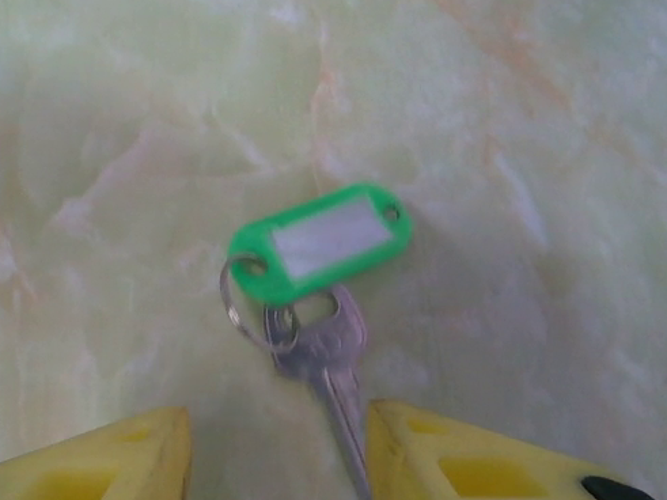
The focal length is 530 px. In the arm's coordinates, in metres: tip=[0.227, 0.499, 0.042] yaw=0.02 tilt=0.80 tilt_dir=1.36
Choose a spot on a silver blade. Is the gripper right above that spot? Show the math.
Silver blade: pixel (344, 419)
Where the gripper would land: (251, 425)
Gap right in the image ≈ 0.022 m
Gap up in the image ≈ 0.001 m
Image right, in the arm's axes = (cos(yaw), sin(yaw)) = (cos(0.02), sin(0.02)) = (1.000, 0.020)
Image up, in the arm's axes = (-sin(yaw), cos(yaw)) = (-0.020, 1.000)
Move = gap right × image right + gap up × image up = 0.022 × (1.000, 0.020) + 0.001 × (-0.020, 1.000) = (0.022, 0.001) m
New position = tip + move = (0.227, 0.499) + (0.022, 0.001) = (0.249, 0.500) m
Length of the move = √(0.022² + 0.001²) = 0.022 m
Lined up (within 0.02 m)? 0.022 ≥ 0.02, so no
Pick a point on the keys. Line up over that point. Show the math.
Keys: pixel (319, 243)
Where the gripper would land: (251, 425)
Gap right in the image ≈ 0.016 m
Gap up in the image ≈ 0.041 m
Image right, in the arm's axes = (cos(yaw), sin(yaw)) = (cos(0.02), sin(0.02)) = (1.000, 0.020)
Image up, in the arm's axes = (-sin(yaw), cos(yaw)) = (-0.020, 1.000)
Move = gap right × image right + gap up × image up = 0.016 × (1.000, 0.020) + 0.041 × (-0.020, 1.000) = (0.015, 0.041) m
New position = tip + move = (0.227, 0.499) + (0.015, 0.041) = (0.242, 0.540) m
Length of the move = √(0.015² + 0.041²) = 0.044 m
Lined up already (within 0.02 m)? 0.044 ≥ 0.02, so no
